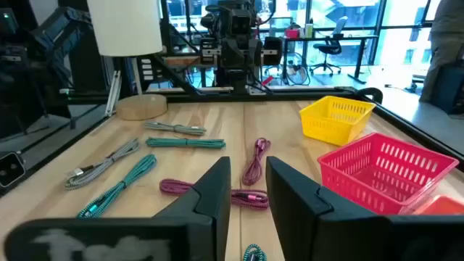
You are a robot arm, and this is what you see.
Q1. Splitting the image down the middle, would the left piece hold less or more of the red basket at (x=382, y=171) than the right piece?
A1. Less.

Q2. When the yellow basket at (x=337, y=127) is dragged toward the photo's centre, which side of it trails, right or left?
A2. Right.

